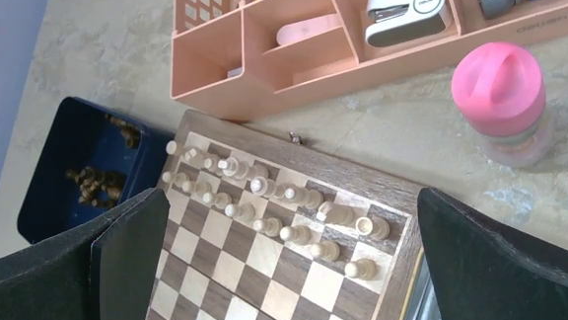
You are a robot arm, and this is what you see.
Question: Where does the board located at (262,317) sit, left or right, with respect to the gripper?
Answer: left

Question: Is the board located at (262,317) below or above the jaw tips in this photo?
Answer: below

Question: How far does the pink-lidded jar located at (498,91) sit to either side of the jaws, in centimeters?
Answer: right: 9.7 centimeters

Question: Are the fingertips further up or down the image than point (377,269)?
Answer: up

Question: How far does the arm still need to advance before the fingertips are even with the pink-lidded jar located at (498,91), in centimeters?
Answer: 6.6 centimeters

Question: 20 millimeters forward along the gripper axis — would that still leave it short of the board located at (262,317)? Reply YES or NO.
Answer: YES

